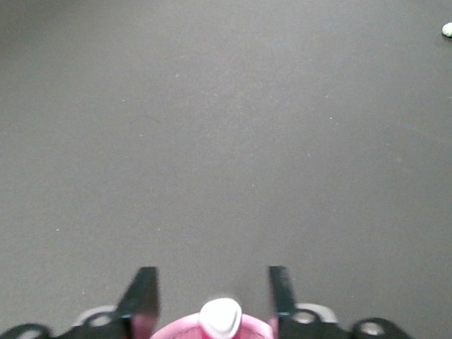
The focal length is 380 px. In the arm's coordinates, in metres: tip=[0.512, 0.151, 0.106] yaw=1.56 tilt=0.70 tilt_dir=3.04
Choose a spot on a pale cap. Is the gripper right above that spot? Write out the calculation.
Pale cap: at (221, 316)
Spot straight below the gripper: (213, 305)
Offset right in the image ≈ 0.003 m
Offset up in the image ≈ -0.005 m
Image right, in the arm's axes = (cos(yaw), sin(yaw)) = (cos(1.56), sin(1.56)) = (0.011, 1.000)
Image up, in the arm's axes = (-sin(yaw), cos(yaw)) = (-1.000, 0.011)
Move = offset right × image right + offset up × image up = 0.003 × (0.011, 1.000) + (-0.005) × (-1.000, 0.011) = (0.005, 0.003) m
Goal = tip + move = (0.512, 0.151) + (0.005, 0.003) = (0.517, 0.154) m
Distance to move = √(0.005² + 0.003²) = 0.006 m
Lined up (within 0.02 m)? 0.006 < 0.02, so yes
